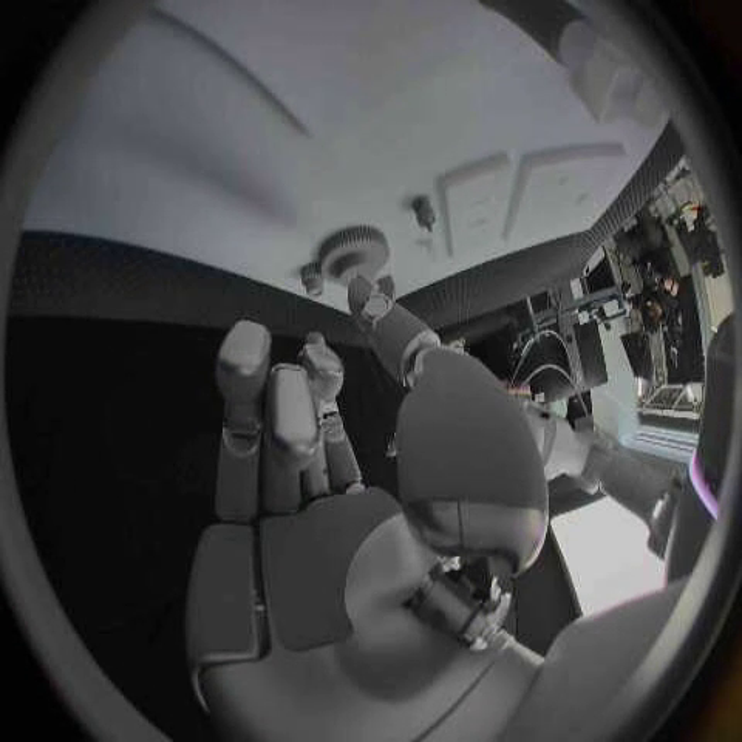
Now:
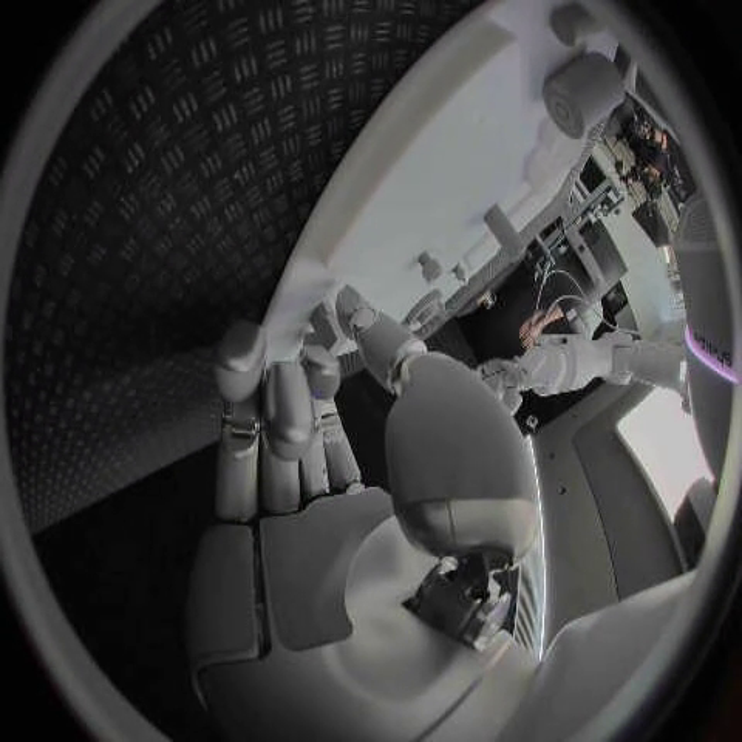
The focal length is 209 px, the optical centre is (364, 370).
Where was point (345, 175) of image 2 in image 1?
out of view
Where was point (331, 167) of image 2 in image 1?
out of view
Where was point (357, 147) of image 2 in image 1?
out of view
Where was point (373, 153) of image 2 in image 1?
out of view
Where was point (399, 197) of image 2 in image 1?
out of view
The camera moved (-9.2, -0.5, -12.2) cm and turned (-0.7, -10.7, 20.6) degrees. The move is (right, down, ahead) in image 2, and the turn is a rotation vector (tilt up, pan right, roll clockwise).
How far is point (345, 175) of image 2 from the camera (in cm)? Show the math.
Same point in image 1: out of view, so can't triangulate
Depth by eye ~ 6.2 cm
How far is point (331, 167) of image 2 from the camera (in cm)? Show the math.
Same point in image 1: out of view, so can't triangulate
Depth by eye ~ 6.4 cm
